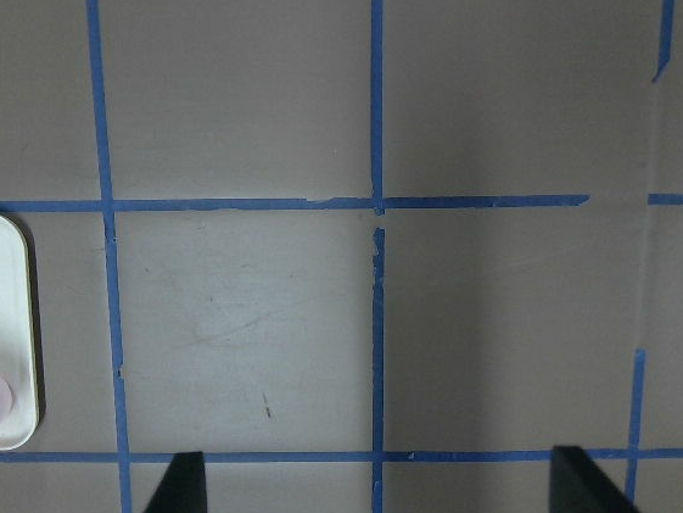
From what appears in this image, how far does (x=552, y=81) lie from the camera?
486 mm

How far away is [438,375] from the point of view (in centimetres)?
52.5

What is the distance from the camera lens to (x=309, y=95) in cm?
48.6

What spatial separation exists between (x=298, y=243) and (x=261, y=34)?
0.18m

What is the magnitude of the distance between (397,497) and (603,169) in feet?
1.17

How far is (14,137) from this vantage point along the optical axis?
1.601 feet

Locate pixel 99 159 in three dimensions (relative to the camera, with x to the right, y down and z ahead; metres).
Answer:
(-0.213, -0.086, 0.492)

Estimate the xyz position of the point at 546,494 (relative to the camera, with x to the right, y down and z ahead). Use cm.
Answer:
(19.6, 22.7, 54.3)

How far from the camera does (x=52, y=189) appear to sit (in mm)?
495

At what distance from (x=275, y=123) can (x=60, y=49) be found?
0.635ft

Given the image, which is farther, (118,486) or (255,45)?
(118,486)

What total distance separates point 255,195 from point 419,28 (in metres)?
0.20

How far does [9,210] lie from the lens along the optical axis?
1.632 ft

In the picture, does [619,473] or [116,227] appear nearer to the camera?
[116,227]

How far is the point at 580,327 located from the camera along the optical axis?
0.52 metres

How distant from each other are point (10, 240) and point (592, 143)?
1.705 ft

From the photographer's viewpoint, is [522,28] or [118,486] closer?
[522,28]

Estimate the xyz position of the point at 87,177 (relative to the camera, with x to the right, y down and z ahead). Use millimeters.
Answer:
(-224, -70, 494)

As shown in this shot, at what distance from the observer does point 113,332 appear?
51.5 cm

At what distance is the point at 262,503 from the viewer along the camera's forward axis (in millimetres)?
541

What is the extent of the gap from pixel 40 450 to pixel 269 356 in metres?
0.24
